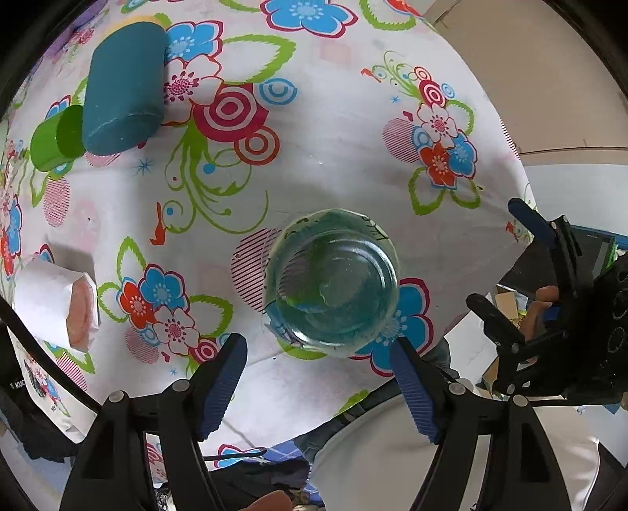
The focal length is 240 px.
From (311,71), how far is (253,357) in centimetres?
22.6

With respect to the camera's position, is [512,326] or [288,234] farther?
[512,326]

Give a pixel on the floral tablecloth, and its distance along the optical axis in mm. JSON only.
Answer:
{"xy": [345, 130], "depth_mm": 149}

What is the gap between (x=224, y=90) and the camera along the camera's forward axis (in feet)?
0.420

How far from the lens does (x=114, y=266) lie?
145mm

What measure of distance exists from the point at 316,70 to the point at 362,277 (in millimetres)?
159

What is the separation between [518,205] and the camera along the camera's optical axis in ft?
0.457

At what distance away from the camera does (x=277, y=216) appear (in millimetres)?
157

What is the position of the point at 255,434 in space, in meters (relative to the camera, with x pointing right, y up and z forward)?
(-0.061, -0.162, 0.200)

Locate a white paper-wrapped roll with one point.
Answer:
(55, 303)

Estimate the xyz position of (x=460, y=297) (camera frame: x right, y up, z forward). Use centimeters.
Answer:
(13.4, -2.1, 19.4)

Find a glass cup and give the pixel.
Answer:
(332, 281)

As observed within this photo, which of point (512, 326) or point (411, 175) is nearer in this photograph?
point (512, 326)

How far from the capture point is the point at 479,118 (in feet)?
0.515

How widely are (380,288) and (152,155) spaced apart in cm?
17.7

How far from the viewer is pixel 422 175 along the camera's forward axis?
16.4 centimetres

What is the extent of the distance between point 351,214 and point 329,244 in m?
0.015

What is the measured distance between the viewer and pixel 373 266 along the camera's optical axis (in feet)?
0.326

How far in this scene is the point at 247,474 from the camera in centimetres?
59.5

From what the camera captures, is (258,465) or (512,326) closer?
(512,326)
